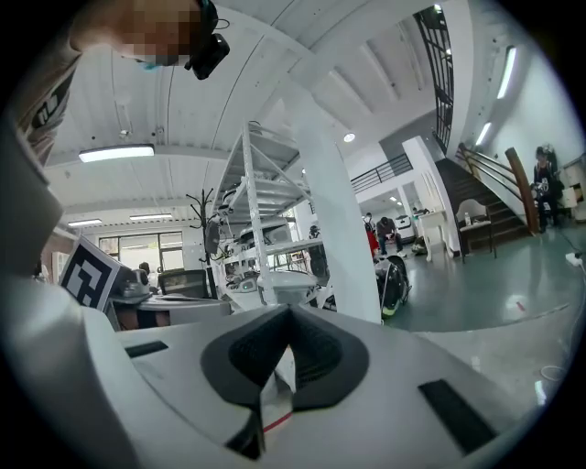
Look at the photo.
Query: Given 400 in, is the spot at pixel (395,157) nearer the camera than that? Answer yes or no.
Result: Yes
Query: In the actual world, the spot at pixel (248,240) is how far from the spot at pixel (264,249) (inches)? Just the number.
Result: 15.7
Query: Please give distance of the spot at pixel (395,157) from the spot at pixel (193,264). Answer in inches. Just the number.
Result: 328.7
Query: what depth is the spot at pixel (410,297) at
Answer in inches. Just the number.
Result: 36.4
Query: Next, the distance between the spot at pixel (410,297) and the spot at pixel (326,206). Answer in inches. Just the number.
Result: 43.5
